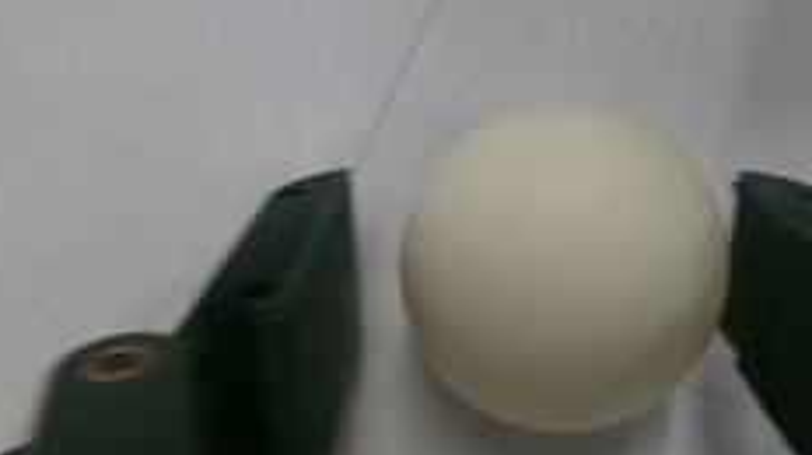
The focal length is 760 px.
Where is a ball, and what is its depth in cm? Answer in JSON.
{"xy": [565, 264], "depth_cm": 7.9}
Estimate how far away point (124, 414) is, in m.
0.06
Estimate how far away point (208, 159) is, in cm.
11.3
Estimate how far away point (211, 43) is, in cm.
12.2
